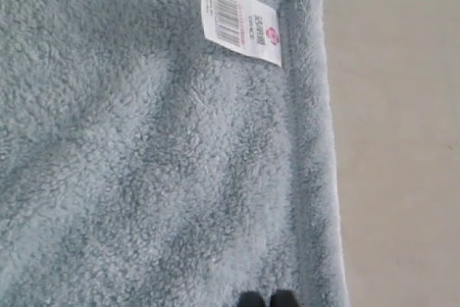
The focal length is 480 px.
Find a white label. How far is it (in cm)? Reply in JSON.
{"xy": [237, 22], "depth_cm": 23.3}
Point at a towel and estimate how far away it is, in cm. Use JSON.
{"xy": [148, 178], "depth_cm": 21.1}
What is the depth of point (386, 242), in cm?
22.3
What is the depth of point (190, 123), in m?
0.22
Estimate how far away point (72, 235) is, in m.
0.20
